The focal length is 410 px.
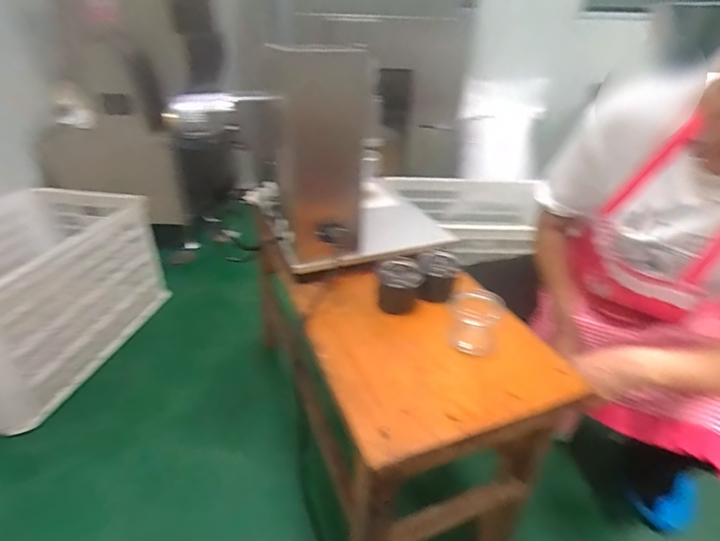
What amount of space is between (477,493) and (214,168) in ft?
3.825

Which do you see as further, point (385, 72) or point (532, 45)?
point (532, 45)

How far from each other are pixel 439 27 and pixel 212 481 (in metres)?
1.615

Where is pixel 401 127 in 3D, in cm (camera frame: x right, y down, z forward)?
(17.6, -60.7, 174.5)

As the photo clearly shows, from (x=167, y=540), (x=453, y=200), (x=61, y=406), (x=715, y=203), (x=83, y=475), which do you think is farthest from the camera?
(x=453, y=200)

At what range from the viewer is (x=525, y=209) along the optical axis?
1486 mm

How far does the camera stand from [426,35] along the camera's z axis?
5.001ft

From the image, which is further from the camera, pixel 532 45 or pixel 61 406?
pixel 532 45

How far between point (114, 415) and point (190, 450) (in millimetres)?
229

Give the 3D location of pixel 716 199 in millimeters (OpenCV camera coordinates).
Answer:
(514, -102, 589)

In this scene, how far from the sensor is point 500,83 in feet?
5.818

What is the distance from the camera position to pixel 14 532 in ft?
2.233

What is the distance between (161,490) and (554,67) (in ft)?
6.922

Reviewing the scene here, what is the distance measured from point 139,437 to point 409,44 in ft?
4.922

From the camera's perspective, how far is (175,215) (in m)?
1.450

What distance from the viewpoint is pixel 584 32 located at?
177.5cm

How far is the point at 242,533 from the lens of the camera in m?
0.726

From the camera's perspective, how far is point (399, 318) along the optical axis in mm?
595

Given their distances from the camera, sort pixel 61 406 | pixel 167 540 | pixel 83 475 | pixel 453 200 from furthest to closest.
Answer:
pixel 453 200, pixel 61 406, pixel 83 475, pixel 167 540

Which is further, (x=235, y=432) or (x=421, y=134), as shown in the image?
(x=421, y=134)

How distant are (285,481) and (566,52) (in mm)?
2008

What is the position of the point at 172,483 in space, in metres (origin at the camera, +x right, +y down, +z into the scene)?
(-0.359, 0.408, 0.782)

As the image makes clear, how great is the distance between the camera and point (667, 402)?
60.6cm
